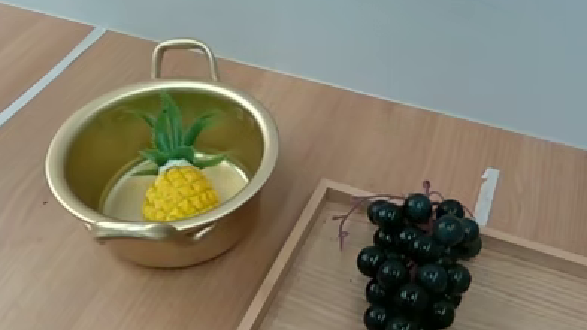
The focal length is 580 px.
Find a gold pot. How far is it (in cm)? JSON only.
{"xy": [91, 154], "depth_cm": 45.6}
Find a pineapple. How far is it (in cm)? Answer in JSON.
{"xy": [181, 191], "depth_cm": 41.6}
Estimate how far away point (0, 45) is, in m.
0.63
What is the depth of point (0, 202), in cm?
48.0
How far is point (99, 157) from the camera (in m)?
0.47
